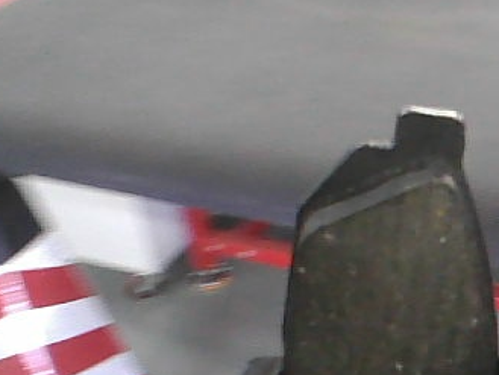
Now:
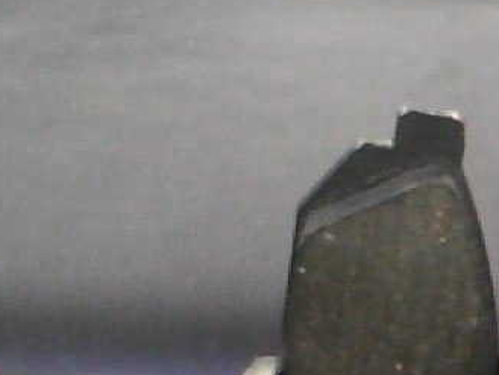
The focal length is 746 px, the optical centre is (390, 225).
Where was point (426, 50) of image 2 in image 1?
out of view
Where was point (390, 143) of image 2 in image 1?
moved
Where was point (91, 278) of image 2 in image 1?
hidden
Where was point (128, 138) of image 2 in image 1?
[434, 68]
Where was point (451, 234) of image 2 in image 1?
moved
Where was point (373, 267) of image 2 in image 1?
moved
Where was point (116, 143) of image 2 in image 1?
[424, 71]
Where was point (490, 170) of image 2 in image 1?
out of view
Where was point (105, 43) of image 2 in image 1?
out of view
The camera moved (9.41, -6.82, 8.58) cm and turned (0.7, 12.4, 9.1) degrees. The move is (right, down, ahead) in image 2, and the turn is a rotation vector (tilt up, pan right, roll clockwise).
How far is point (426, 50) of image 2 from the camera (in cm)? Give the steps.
Same point in image 1: out of view, so can't triangulate
Estimated depth ≈ 83.9 cm
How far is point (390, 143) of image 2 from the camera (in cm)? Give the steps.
Same point in image 1: it moved, so can't triangulate
Estimated depth ≈ 16.2 cm
